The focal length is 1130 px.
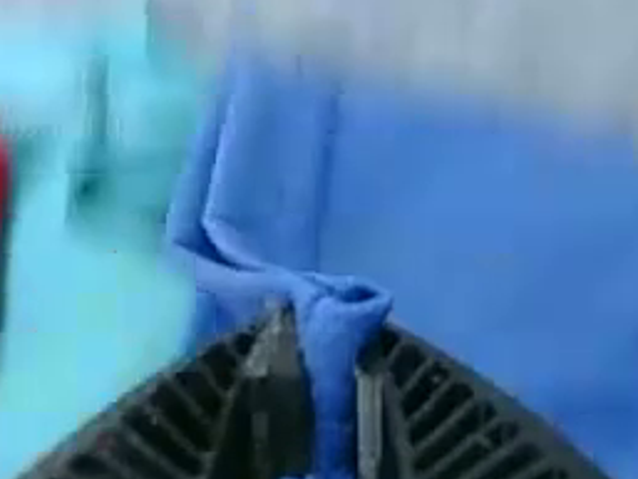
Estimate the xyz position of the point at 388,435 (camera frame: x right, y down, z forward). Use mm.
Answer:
(7, 19, 111)

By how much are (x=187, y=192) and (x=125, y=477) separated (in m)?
0.119

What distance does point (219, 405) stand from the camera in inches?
4.44

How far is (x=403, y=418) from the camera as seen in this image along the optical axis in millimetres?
111

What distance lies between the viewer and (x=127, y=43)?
8.60 inches

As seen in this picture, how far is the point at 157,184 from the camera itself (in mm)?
218

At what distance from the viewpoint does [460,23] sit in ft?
0.774

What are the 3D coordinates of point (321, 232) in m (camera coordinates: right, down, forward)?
(0.000, -0.001, 0.221)

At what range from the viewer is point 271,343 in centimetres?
12.2

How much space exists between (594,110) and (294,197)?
0.068m

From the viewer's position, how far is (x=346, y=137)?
8.83 inches

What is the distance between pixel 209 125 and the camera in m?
0.217

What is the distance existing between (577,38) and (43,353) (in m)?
0.126

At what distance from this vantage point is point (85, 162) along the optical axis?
21.2cm

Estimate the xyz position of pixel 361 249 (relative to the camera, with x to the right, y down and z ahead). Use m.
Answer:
(0.008, 0.002, 0.221)
